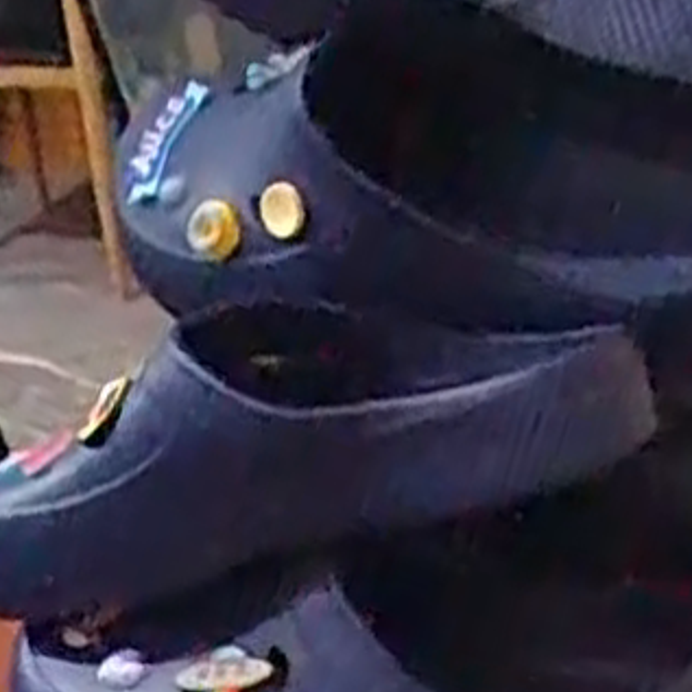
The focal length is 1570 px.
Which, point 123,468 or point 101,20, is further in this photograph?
point 101,20

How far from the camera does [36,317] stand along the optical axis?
240.8cm

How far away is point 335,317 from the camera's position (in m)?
0.626

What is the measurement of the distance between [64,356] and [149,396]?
1.807 m

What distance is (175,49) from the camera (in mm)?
796

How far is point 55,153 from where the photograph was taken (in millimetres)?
2697

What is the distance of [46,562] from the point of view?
0.610 m

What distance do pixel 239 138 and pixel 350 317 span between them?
89mm

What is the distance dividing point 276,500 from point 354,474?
0.033 m

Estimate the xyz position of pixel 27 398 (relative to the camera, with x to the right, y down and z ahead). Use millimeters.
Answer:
(-450, 75, 2226)

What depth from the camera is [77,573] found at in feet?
2.006

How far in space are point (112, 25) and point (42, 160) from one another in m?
1.902

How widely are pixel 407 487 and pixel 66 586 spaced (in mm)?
149

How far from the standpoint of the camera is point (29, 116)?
261.9 cm

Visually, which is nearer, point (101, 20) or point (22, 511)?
point (22, 511)

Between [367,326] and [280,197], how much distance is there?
60 mm

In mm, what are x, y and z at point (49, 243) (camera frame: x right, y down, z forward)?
(-504, -172, 2701)

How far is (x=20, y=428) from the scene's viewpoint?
2157mm

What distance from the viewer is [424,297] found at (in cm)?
60.5

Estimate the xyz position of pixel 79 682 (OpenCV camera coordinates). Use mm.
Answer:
(-105, 132, 608)
